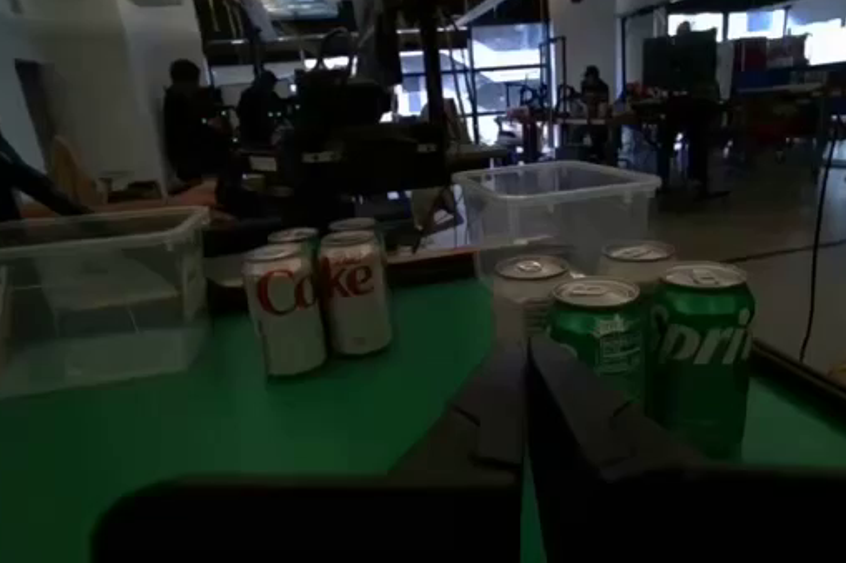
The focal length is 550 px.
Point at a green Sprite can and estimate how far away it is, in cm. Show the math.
Location: (703, 304)
Opposite edges: (655, 355), (746, 362)
Apparent span = √((746 - 655)² + (362 - 355)²) = 91 px
True span ≈ 5.4 cm
Distance = focal length × true span / apparent span = 550 × 5.4 / 91 = 32.6 cm
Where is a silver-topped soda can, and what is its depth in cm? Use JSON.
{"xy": [637, 261], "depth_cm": 39.7}
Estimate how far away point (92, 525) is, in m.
0.350
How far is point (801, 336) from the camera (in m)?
2.330
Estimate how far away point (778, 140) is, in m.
4.913
